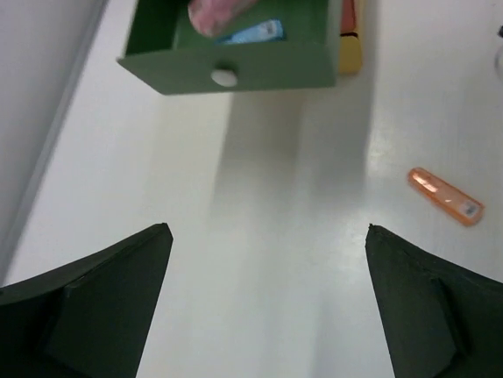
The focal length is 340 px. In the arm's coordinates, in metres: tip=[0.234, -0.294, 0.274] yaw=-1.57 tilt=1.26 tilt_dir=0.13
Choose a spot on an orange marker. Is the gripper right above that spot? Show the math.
Orange marker: pixel (458, 204)
Going straight down, the gripper lands at: (358, 286)
Gap right in the image ≈ 0.113 m
Gap up in the image ≈ 0.077 m
Image right, in the arm's axes = (cos(yaw), sin(yaw)) = (cos(-1.57), sin(-1.57)) = (0.001, -1.000)
Image up, in the arm's axes = (-sin(yaw), cos(yaw)) = (1.000, 0.001)
Move = gap right × image right + gap up × image up = 0.113 × (0.001, -1.000) + 0.077 × (1.000, 0.001) = (0.077, -0.113) m
Goal = tip + move = (0.234, -0.294) + (0.077, -0.113) = (0.311, -0.407) m
Length of the move = √(0.077² + (-0.113)²) = 0.137 m
Lined up (within 0.02 m)? 0.137 ≥ 0.02, so no
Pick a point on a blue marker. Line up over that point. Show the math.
Blue marker: pixel (270, 31)
Going straight down, the gripper lands at: (358, 286)
Gap right in the image ≈ -0.035 m
Gap up in the image ≈ 0.212 m
Image right, in the arm's axes = (cos(yaw), sin(yaw)) = (cos(-1.57), sin(-1.57)) = (0.001, -1.000)
Image up, in the arm's axes = (-sin(yaw), cos(yaw)) = (1.000, 0.001)
Move = gap right × image right + gap up × image up = -0.035 × (0.001, -1.000) + 0.212 × (1.000, 0.001) = (0.212, 0.035) m
Goal = tip + move = (0.234, -0.294) + (0.212, 0.035) = (0.446, -0.259) m
Length of the move = √(0.212² + 0.035²) = 0.215 m
Already lined up (within 0.02 m)? 0.215 ≥ 0.02, so no
